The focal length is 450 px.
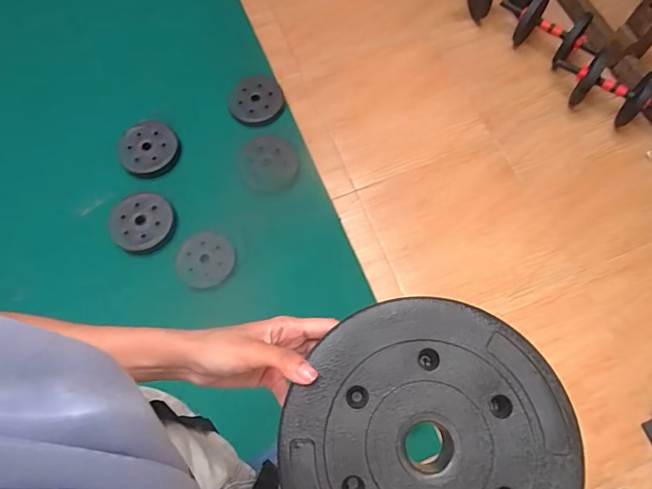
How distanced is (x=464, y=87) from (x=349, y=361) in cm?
145.1

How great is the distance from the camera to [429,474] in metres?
0.283

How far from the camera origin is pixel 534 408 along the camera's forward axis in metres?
0.288

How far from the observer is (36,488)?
18.2 cm

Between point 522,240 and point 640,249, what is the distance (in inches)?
13.79

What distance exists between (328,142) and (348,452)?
128.3cm

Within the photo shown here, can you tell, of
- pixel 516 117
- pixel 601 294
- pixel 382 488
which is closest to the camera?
pixel 382 488

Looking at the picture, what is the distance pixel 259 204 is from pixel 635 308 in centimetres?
114.1

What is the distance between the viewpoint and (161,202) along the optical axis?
1368 mm

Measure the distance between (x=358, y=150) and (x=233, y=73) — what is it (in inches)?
20.53

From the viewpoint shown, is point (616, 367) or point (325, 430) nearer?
point (325, 430)

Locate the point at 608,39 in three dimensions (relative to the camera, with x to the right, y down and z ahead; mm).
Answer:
(920, -668, 1459)

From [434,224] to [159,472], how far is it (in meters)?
1.226

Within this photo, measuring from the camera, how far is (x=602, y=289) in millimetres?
1283

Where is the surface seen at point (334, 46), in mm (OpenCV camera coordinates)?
(31, -696, 1598)

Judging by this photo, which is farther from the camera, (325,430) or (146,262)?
(146,262)

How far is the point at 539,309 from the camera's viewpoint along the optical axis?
1.285 m

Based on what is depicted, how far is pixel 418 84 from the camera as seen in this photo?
1.540 m

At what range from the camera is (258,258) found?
56.55 inches

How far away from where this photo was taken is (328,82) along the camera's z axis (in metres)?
1.550

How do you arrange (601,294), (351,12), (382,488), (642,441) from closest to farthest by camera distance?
(382,488)
(642,441)
(601,294)
(351,12)

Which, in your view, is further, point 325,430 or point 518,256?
point 518,256

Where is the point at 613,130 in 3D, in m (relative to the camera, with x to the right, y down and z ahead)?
(0.951, -0.378, 1.477)
